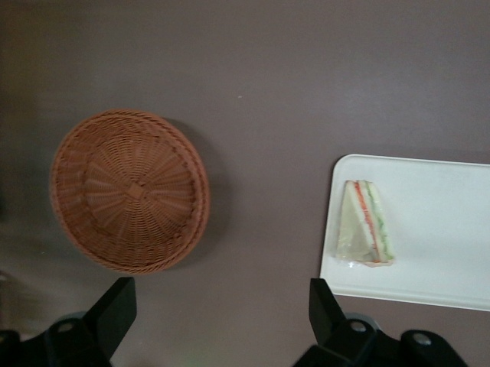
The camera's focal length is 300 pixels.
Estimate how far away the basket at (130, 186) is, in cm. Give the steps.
Real size ≈ 28.8 cm
Edges: (50, 191), (208, 191)
Apparent size = 208 − 50 = 158 px
Depth = focal length × real size ÷ apparent size = 300 × 28.8 ÷ 158 = 54.7 cm
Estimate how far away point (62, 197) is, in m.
0.538
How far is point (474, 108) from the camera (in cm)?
48.4
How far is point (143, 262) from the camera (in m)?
0.545
